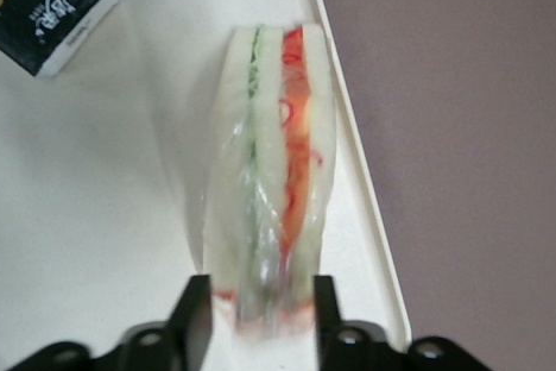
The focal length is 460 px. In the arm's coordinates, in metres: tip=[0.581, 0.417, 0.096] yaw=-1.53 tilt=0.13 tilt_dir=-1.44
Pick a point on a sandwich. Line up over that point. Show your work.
Sandwich: pixel (271, 174)
Spot straight below the gripper: (262, 278)
Offset right in the image ≈ 0.005 m
Offset up in the image ≈ 0.037 m
Image right, in the arm's axes = (cos(yaw), sin(yaw)) = (cos(-1.53), sin(-1.53)) = (0.041, -0.999)
Image up, in the arm's axes = (-sin(yaw), cos(yaw)) = (0.999, 0.041)
Move = offset right × image right + offset up × image up = 0.005 × (0.041, -0.999) + 0.037 × (0.999, 0.041) = (0.037, -0.003) m
New position = tip + move = (0.581, 0.417) + (0.037, -0.003) = (0.618, 0.414) m
Distance to move = √(0.037² + (-0.003)²) = 0.037 m
Lined up before the move (within 0.02 m)? 0.037 ≥ 0.02, so no
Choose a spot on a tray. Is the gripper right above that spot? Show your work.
Tray: pixel (87, 209)
Spot straight below the gripper: (262, 278)
Offset right in the image ≈ -0.089 m
Offset up in the image ≈ 0.008 m
Image right, in the arm's axes = (cos(yaw), sin(yaw)) = (cos(-1.53), sin(-1.53)) = (0.041, -0.999)
Image up, in the arm's axes = (-sin(yaw), cos(yaw)) = (0.999, 0.041)
Move = offset right × image right + offset up × image up = -0.089 × (0.041, -0.999) + 0.008 × (0.999, 0.041) = (0.004, 0.089) m
New position = tip + move = (0.581, 0.417) + (0.004, 0.089) = (0.585, 0.506) m
Distance to move = √(0.004² + 0.089²) = 0.089 m
Lined up (within 0.02 m)? 0.089 ≥ 0.02, so no
